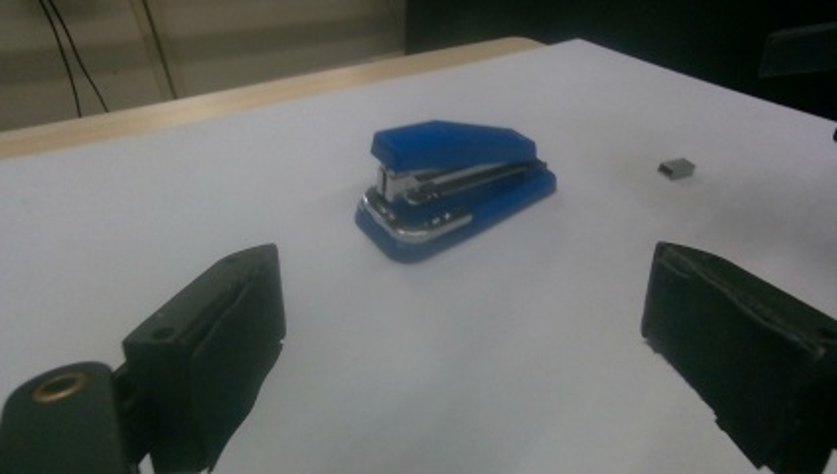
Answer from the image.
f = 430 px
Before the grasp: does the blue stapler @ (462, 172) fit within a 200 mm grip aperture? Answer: Yes.
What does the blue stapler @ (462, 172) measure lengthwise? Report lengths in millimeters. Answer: 116 mm.
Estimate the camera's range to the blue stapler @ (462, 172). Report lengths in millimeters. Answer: 249 mm.
